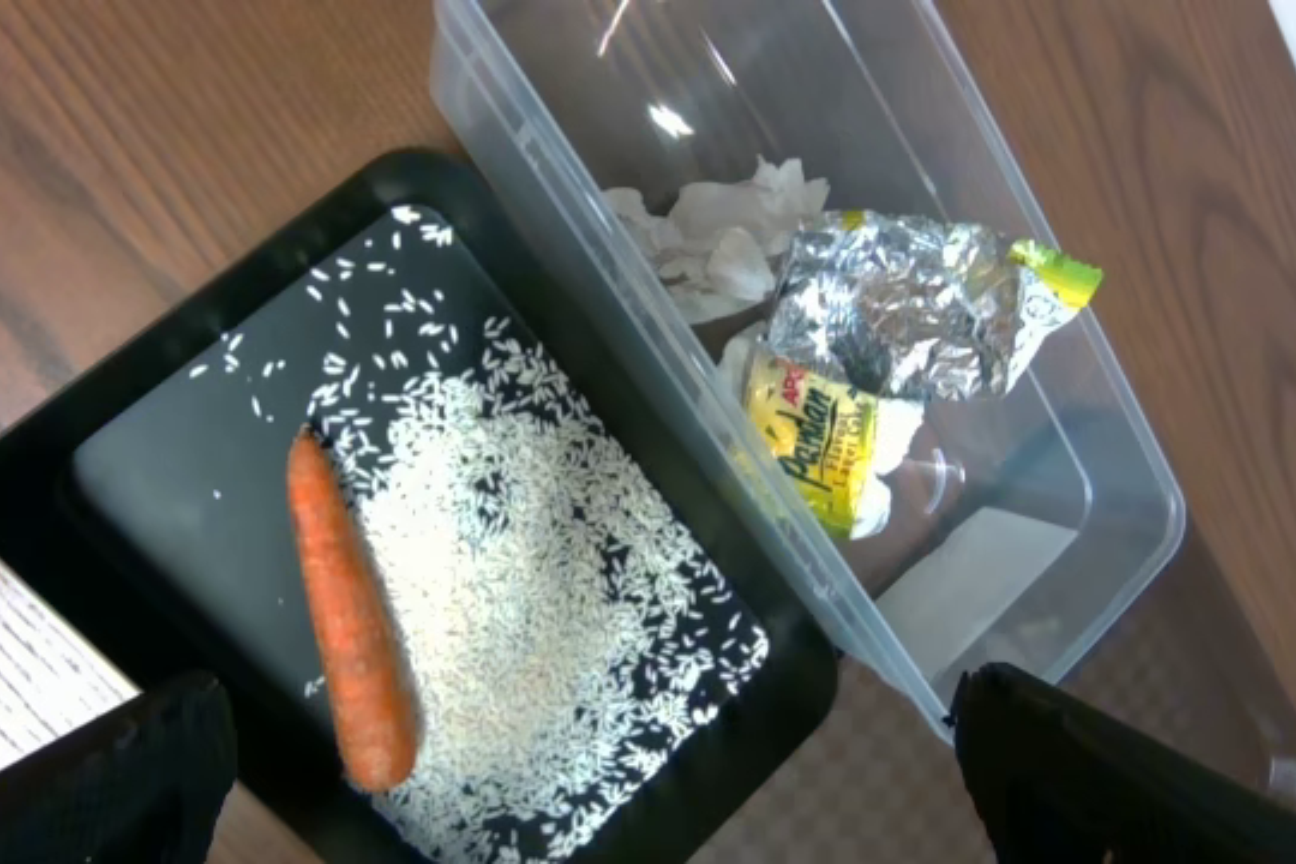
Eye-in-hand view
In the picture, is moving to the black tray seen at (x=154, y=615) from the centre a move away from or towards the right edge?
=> Away from.
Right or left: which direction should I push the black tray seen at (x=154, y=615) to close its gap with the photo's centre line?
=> Right.
